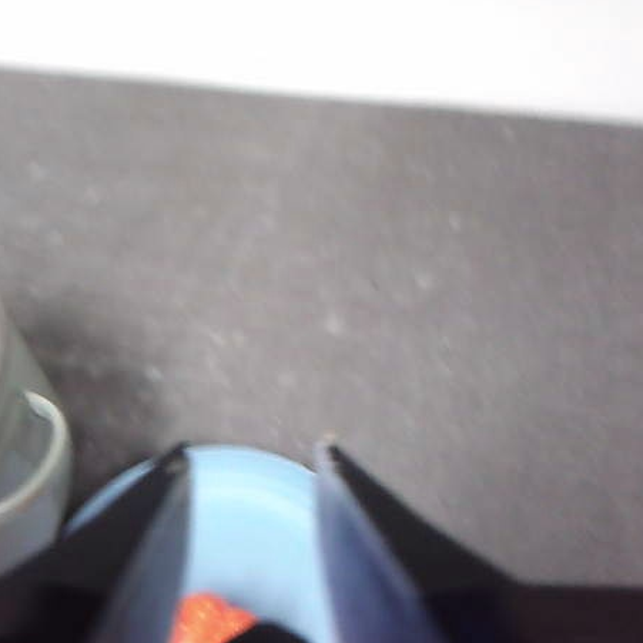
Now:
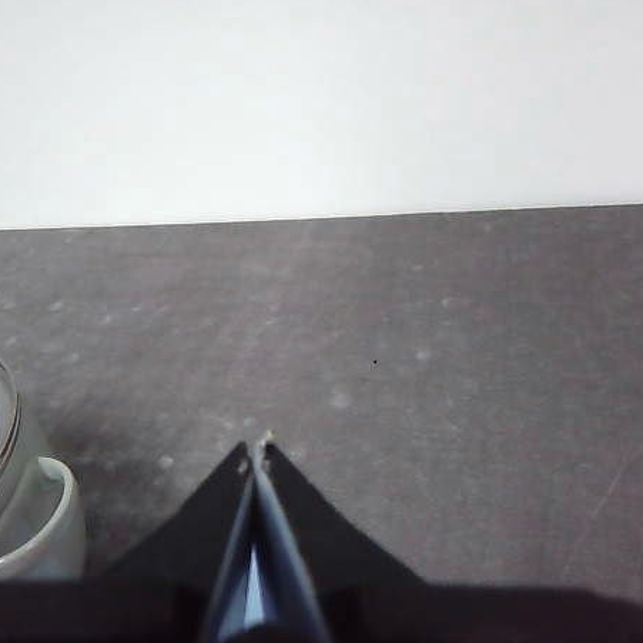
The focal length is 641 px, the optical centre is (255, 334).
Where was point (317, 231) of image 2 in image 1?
[326, 114]
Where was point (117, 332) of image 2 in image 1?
[103, 213]
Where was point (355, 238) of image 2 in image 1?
[367, 129]
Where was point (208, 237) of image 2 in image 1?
[206, 105]
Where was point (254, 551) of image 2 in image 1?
on the gripper
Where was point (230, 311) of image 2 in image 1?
[226, 203]
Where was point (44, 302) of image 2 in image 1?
[22, 165]
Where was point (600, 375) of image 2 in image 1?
[601, 327]
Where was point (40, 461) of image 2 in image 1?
[29, 397]
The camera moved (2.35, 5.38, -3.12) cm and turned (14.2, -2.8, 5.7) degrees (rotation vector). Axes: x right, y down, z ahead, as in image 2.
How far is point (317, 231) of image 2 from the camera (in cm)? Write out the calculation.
Match in image 1: (326, 114)
Lens distortion: small
With the camera's turn undone = (326, 114) rotated by (-14.2, 2.8, -5.7) degrees = (340, 273)
Parallax in y = 273 - 231 = 42 px
Pixels from centre = 273 - 334 = -61 px
Depth = (focal length * move down - pixels from centre * move ahead) / parallax = (641 * 5.38 - (-61) * (-3.12)) / 42 = (3448.58 - 190.32) / 42 = 3258.26 / 42 = 77.6 cm
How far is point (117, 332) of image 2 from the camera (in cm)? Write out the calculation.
Match in image 1: (103, 213)
Lens distortion: small
With the camera's turn undone = (103, 213) rotated by (-14.2, 2.8, -5.7) degrees = (134, 387)
Parallax in y = 387 - 332 = 55 px
Pixels from centre = 387 - 334 = 53 px
Depth = (focal length * move down - pixels from centre * move ahead) / parallax = (641 * 5.38 - 53 * (-3.12)) / 55 = (3448.58 - (-165.36)) / 55 = 3613.94 / 55 = 65.7 cm
